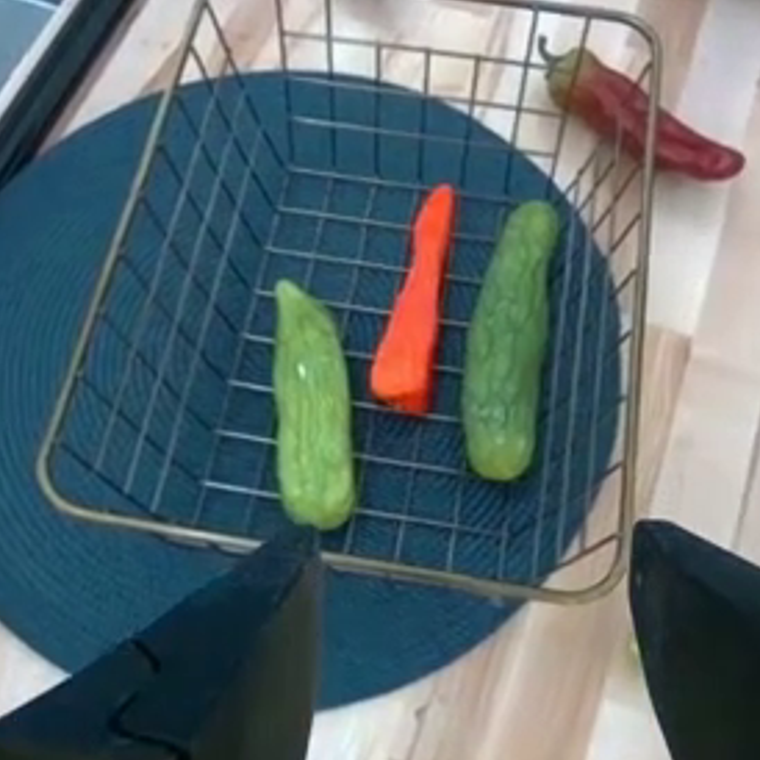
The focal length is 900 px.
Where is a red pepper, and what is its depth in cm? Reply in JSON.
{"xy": [594, 92], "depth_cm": 53.0}
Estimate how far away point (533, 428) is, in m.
0.44
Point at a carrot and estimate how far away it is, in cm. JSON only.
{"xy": [403, 361], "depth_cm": 45.8}
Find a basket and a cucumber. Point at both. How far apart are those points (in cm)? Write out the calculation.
Basket: pixel (356, 95), depth ≈ 56.3 cm
Cucumber: pixel (508, 325), depth ≈ 45.5 cm
Difference in the image plane ≈ 17.5 cm
Depth difference = 56.3 - 45.5 = 10.8 cm
Total distance = √(difference in the image plane² + depth difference²) = √(17.5² + 10.8²) = 20.6 cm
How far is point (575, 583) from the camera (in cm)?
44.5
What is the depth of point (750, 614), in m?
0.08
